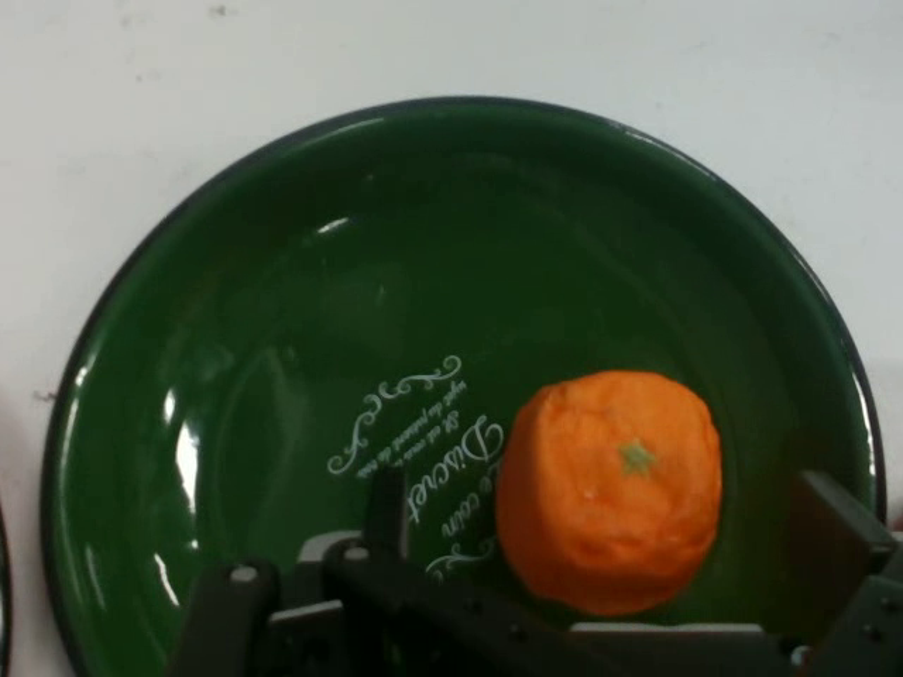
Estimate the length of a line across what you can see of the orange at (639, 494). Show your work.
Real size: about 5.9 cm
Edge pixels: (496, 488), (721, 498)
Apparent size = sqrt((721 - 496)^2 + (498 - 488)^2) = 225 px
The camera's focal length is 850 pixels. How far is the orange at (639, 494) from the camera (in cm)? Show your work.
Depth = focal length * real size / apparent size = 850 * 5.9 / 225 = 22.3 cm
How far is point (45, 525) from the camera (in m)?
0.223
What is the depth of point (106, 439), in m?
0.239
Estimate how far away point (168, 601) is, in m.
0.231
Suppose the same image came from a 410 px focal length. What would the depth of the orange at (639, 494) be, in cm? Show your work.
Depth = focal length * real size / apparent size = 410 * 5.9 / 225 = 10.8 cm
